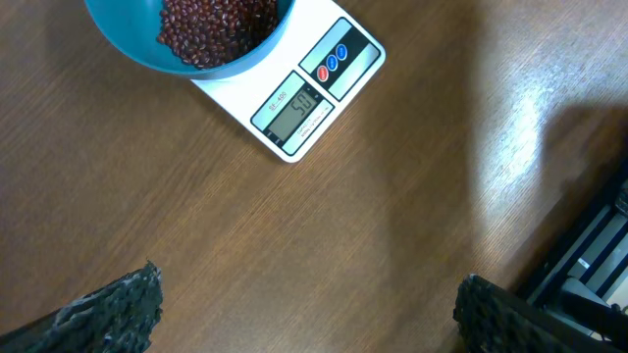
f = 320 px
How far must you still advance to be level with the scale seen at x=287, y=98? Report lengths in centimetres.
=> 24.7 centimetres
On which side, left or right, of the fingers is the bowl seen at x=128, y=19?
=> Left
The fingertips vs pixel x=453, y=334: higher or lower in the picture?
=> Higher
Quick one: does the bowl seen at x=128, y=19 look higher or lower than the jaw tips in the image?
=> Higher
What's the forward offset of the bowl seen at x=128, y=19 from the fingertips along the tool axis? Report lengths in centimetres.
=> 22.7 centimetres
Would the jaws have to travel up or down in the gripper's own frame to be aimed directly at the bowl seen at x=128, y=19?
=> Up
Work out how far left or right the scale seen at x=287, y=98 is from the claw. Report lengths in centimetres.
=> 2.8 centimetres to the left
